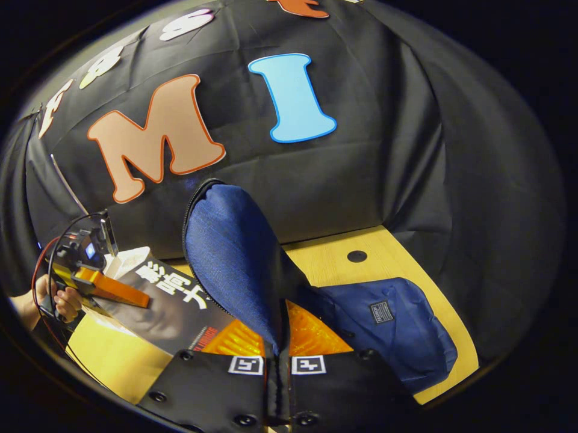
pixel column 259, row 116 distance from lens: 46.5 cm.
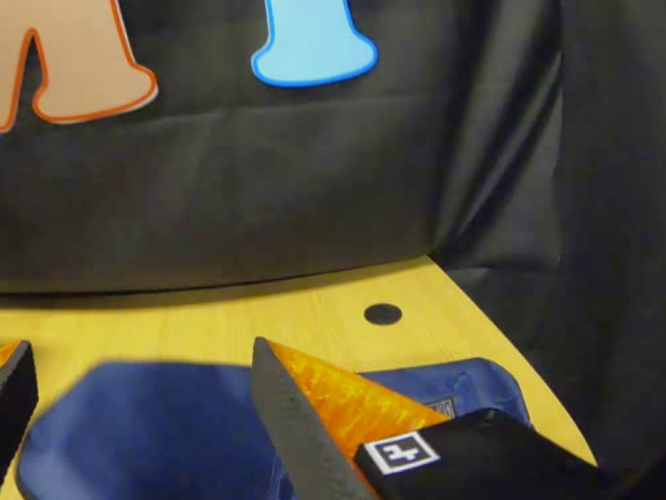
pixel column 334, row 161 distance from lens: 64.1 cm.
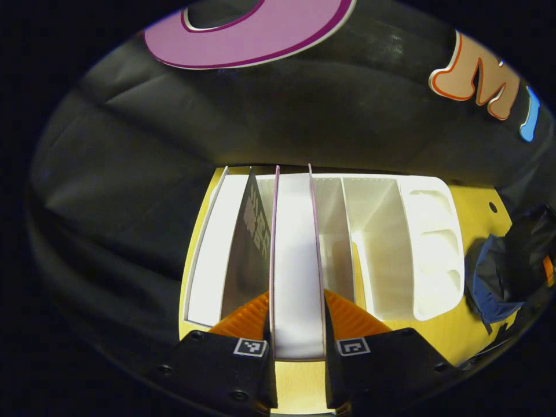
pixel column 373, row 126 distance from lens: 19.2 cm.
